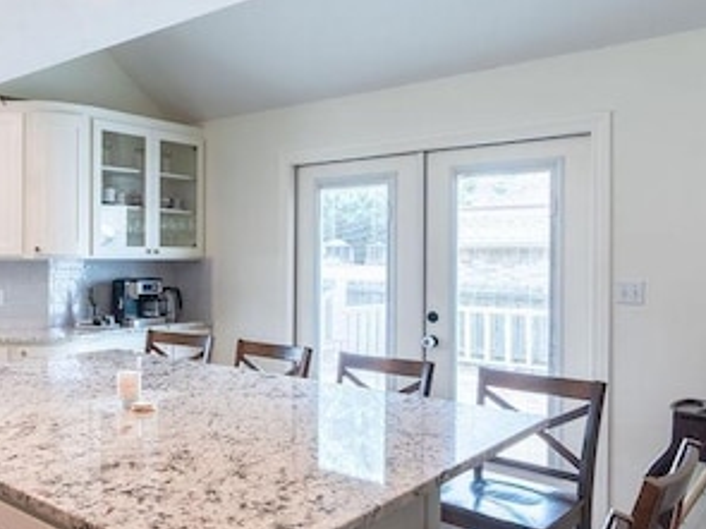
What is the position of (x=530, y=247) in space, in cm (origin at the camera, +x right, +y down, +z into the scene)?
(86, -9, 385)

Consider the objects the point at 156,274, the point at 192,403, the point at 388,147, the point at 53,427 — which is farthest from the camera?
the point at 156,274

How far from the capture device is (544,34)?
11.8 feet

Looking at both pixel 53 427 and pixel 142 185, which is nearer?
pixel 53 427

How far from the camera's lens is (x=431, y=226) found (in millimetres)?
4081

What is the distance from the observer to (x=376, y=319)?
4.31m

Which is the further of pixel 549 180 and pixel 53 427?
pixel 549 180

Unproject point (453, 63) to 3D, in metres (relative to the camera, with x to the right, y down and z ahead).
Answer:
(0.49, -1.08, 3.88)

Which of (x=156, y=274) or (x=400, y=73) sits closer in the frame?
(x=400, y=73)

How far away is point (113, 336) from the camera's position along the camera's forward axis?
423cm

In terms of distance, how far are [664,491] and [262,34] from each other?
11.0 ft

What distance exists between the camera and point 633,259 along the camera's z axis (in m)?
3.56

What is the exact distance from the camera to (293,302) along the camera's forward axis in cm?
457

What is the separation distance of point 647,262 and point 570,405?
2.51 feet

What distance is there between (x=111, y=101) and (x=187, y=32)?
3.09ft

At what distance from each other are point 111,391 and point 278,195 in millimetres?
2606

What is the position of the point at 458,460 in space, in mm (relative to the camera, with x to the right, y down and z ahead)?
(222, 451, 1679)

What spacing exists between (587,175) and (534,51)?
668mm

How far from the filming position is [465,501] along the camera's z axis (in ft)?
7.56

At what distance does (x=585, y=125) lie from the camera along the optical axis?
12.0 ft

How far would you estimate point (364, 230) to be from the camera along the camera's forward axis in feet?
14.3

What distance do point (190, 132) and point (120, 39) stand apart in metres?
1.94

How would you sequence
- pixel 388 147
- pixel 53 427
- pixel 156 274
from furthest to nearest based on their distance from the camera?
pixel 156 274 → pixel 388 147 → pixel 53 427
